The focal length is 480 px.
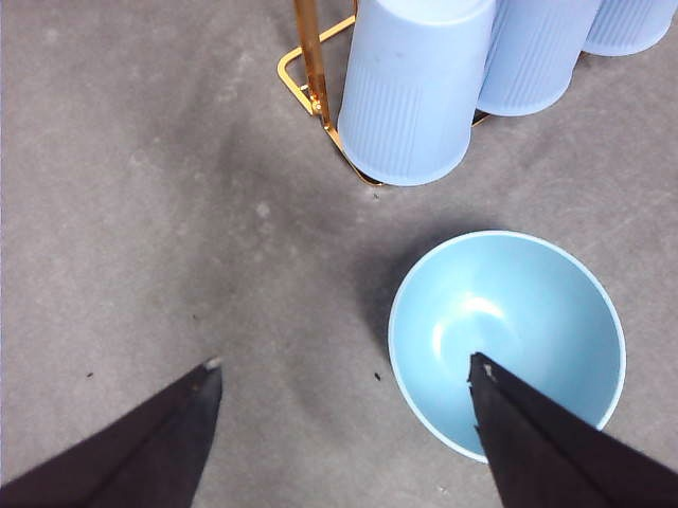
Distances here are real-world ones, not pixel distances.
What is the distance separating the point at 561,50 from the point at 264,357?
0.255 m

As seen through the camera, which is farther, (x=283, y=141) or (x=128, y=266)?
(x=283, y=141)

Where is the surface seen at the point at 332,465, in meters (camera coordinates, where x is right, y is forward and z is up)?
(-0.009, 0.292, -0.128)

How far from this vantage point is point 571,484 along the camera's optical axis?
0.249 ft

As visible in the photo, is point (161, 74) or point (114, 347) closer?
point (114, 347)

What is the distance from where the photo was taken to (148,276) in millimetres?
331

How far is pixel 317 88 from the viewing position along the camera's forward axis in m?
0.327

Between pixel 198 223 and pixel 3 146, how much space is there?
0.168 m

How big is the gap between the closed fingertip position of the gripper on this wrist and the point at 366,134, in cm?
17.9

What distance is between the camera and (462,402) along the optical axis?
284mm

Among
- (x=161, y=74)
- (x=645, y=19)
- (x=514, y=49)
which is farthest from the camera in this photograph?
(x=161, y=74)

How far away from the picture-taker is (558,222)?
1.090ft

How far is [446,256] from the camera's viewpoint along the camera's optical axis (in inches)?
10.89

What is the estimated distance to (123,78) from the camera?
38.1cm

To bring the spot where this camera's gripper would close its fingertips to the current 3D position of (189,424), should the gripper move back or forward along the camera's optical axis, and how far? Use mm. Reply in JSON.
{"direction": "back", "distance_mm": 22}

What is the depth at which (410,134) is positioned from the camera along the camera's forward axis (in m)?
0.257

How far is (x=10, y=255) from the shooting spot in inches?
13.37

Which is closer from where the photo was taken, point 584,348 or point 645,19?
point 584,348

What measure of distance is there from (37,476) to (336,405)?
0.786ft

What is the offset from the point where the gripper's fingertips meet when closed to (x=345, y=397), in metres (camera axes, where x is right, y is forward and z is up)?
(-0.002, 0.180, -0.061)

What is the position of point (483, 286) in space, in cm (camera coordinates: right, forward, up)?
(8.6, 30.1, -2.0)

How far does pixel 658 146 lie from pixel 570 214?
86mm

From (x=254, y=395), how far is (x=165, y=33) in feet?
0.973

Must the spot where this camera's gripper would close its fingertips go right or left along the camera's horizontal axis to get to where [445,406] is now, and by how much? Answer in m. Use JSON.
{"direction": "right", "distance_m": 0.055}

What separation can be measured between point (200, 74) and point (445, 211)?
0.219 metres

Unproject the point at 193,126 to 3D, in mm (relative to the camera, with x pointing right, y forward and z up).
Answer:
(-116, 366, 97)

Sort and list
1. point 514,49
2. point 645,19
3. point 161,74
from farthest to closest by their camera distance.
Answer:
point 161,74 > point 645,19 > point 514,49
